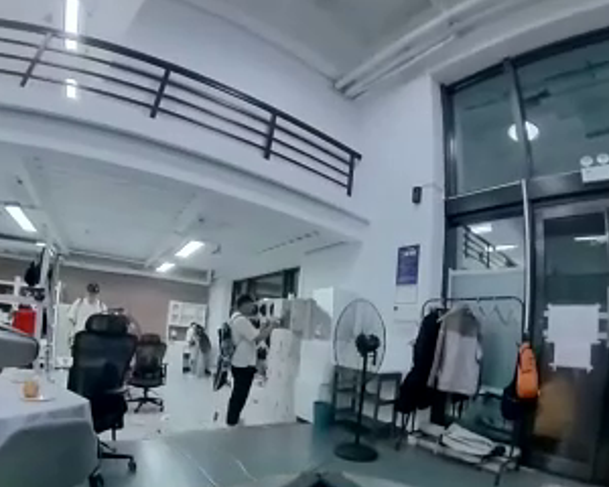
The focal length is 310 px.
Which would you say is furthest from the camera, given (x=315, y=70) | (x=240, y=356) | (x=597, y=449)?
(x=315, y=70)

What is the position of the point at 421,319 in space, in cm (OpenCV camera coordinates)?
(118.9, 73.8, 290.3)

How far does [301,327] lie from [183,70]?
3.29 meters

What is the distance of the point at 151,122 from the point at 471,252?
335.7cm

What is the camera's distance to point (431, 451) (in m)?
2.33

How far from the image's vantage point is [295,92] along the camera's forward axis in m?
4.08

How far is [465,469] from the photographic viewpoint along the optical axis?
1897 mm

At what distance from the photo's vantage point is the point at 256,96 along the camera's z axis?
369.0 cm

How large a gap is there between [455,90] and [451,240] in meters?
2.12

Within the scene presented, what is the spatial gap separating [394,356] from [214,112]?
324.9cm

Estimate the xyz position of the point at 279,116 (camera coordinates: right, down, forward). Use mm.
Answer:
(-310, -1539, 3745)

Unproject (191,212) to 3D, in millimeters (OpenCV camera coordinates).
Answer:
(-1425, -433, 3893)

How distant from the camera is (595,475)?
1342 millimetres

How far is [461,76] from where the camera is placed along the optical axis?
3.60m

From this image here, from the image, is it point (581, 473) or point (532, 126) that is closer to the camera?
point (581, 473)

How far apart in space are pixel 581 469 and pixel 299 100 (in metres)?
5.03

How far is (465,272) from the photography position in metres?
3.00

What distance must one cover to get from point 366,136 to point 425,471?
4.20 metres

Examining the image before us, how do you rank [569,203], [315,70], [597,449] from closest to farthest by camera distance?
[597,449] < [569,203] < [315,70]

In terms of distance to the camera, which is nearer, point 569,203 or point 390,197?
point 569,203

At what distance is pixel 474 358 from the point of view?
236.8 centimetres

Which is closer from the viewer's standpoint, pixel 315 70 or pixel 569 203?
pixel 569 203

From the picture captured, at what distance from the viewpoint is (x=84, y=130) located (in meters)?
2.39
